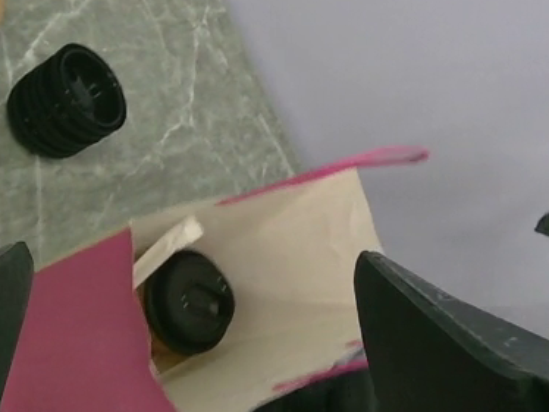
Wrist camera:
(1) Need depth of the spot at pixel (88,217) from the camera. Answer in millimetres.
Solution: 566 millimeters
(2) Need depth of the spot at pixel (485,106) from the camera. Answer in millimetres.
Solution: 744 millimeters
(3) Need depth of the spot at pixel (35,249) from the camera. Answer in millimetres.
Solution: 513 millimeters
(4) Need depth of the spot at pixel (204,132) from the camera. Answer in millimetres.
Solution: 739 millimeters
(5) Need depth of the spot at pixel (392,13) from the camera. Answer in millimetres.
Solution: 775 millimeters
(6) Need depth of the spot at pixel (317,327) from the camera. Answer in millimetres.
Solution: 445 millimeters
